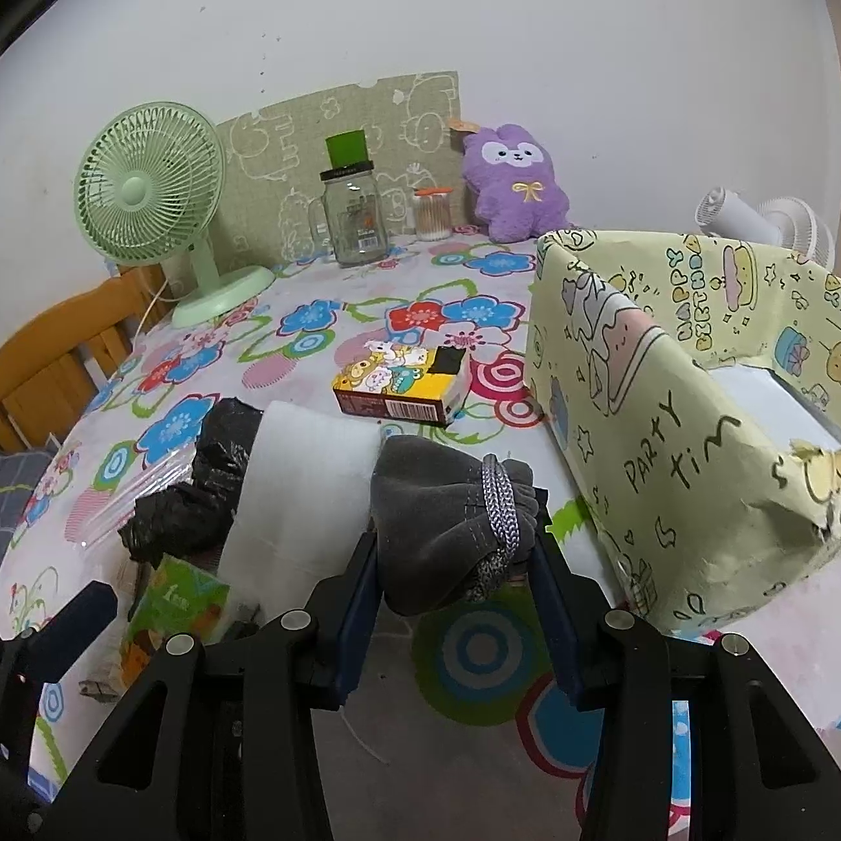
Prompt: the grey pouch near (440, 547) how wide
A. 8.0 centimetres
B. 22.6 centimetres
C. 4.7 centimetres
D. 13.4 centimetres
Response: C

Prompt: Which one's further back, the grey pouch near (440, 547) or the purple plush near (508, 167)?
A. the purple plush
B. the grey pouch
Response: A

